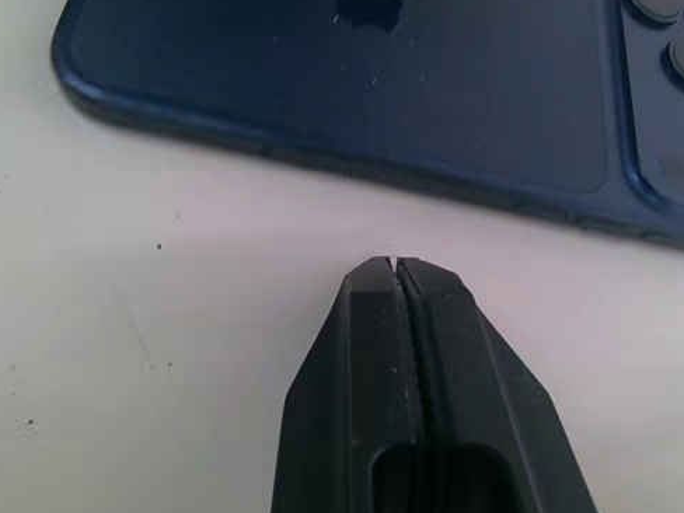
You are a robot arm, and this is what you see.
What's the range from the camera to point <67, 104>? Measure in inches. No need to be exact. 4
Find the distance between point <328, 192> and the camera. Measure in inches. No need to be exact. 4
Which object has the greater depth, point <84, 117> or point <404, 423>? point <84, 117>
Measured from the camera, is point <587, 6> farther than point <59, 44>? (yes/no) Yes
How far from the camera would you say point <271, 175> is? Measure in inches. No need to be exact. 4
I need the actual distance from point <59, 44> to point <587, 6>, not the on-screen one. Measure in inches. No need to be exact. 5
